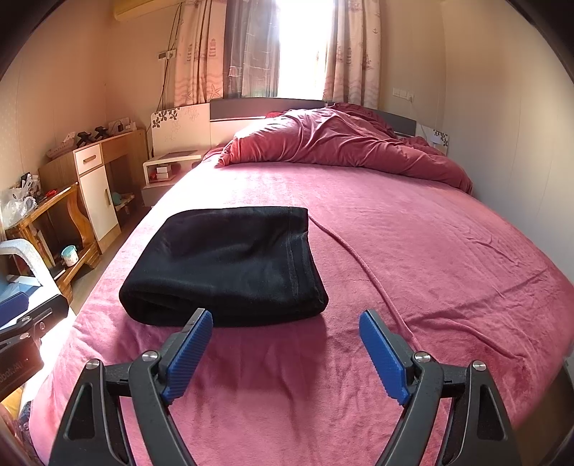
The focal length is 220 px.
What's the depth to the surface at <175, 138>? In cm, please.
154.5cm
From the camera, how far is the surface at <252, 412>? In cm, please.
19.7cm
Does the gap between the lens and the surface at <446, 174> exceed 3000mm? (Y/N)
N
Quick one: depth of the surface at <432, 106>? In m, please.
1.621m
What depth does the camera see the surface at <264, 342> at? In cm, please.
27.0cm
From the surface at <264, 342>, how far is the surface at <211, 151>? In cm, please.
147.9cm
